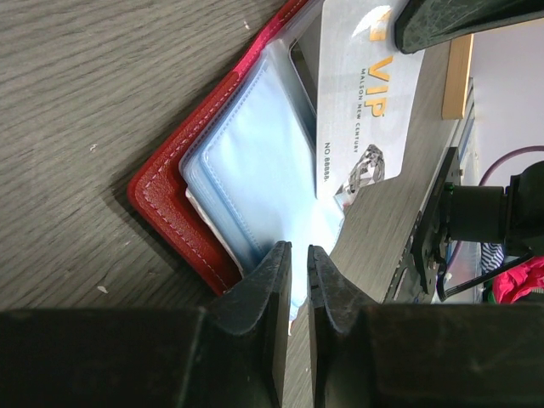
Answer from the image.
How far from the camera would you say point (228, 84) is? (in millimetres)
Approx. 123 millimetres.
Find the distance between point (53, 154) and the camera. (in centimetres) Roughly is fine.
Approx. 9 centimetres.
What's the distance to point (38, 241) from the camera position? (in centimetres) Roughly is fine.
Approx. 9 centimetres.
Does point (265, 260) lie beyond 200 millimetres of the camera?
No.
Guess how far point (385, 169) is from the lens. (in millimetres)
Approx. 197 millimetres.
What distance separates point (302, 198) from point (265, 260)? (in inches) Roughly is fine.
Approx. 2 inches.
